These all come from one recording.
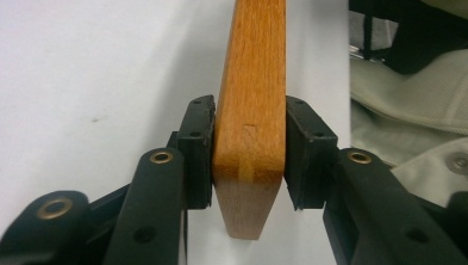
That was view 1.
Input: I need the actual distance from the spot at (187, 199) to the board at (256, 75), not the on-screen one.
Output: ~48 millimetres
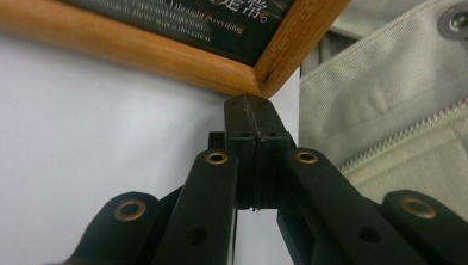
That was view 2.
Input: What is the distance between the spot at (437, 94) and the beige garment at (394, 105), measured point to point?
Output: ~19 millimetres
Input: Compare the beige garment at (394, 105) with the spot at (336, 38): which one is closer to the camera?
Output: The beige garment at (394, 105)
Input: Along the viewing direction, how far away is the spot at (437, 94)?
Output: ~131 millimetres
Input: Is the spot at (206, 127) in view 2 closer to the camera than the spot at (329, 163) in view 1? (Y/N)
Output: N
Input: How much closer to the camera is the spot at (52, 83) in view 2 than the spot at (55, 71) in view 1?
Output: 115 millimetres
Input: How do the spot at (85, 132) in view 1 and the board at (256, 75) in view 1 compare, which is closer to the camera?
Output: The board at (256, 75) in view 1
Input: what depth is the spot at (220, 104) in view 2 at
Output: ~102 millimetres
